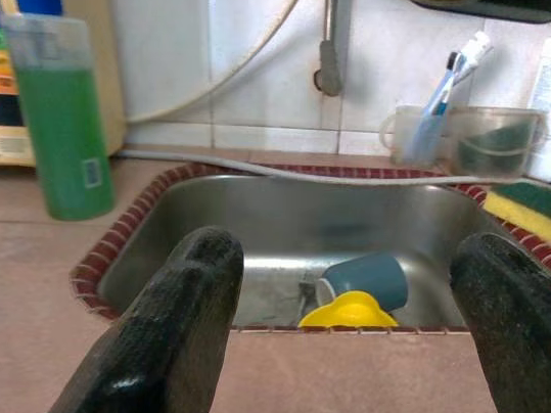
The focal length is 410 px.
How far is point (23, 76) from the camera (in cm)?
32.1
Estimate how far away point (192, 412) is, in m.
0.070
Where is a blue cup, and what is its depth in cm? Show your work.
Location: (365, 280)
Edge pixels: (331, 265), (408, 289)
Size in pixels = √((408 − 331)² + (289 − 265)²) = 81 px
Real size ≈ 9.7 cm
Distance = focal length × real size / size in pixels = 410 × 9.7 / 81 = 49.1 cm
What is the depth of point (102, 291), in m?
0.303
